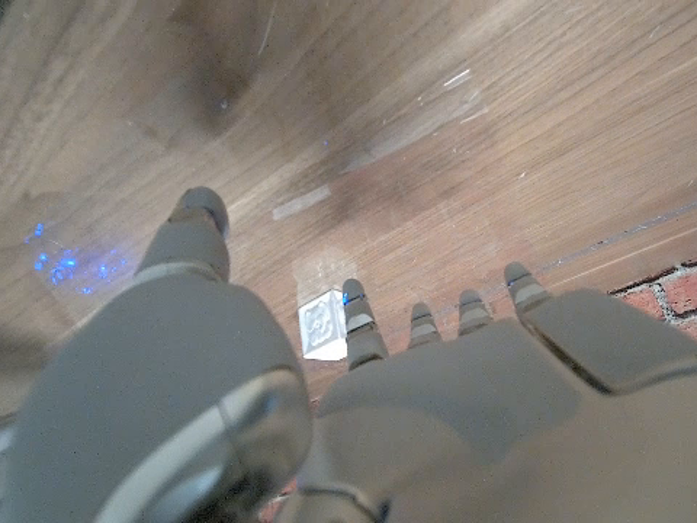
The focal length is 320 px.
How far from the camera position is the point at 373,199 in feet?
0.79

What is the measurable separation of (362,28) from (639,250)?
1.661ft

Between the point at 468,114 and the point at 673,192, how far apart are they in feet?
0.94

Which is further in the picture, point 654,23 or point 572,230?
point 572,230

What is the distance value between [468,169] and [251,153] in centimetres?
14.5

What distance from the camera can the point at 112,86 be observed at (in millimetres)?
159

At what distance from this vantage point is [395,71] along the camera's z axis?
16.1cm

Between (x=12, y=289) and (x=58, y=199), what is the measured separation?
0.372ft

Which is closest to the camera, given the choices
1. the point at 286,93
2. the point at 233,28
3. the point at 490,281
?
the point at 233,28

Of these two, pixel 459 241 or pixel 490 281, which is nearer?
pixel 459 241

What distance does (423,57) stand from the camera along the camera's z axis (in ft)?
0.51

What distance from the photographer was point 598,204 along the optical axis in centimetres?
29.6

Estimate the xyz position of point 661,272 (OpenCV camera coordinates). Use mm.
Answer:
(566, 18, 525)

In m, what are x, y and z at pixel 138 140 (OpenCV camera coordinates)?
(-0.106, -0.057, 0.180)

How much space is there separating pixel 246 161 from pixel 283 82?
54 mm

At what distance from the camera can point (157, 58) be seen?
15.0cm

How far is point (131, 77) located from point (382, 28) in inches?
4.43

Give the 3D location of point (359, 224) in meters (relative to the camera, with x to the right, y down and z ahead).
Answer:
(0.010, -0.027, 0.263)

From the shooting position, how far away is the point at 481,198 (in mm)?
258

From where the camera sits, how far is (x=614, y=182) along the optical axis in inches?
10.57

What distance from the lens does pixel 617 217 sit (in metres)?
0.33

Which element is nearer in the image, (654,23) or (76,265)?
(654,23)

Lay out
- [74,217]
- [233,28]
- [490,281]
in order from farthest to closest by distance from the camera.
[490,281]
[74,217]
[233,28]
